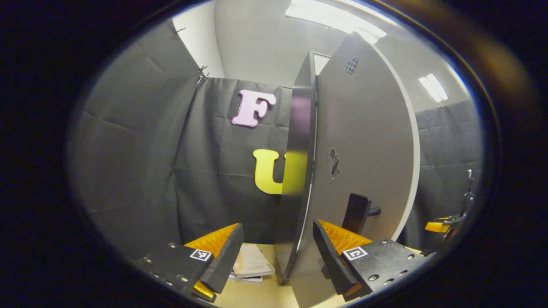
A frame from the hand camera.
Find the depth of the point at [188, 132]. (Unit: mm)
It's 797 mm away.
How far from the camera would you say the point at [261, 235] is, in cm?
It's roughly 84.8 cm from the lens.
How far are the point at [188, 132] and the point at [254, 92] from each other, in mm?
About 614 mm.
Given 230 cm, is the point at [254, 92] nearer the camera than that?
Yes.
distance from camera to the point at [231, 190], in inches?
I'd estimate 33.2 in.
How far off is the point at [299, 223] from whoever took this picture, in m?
Roughly 0.329 m from the viewpoint.
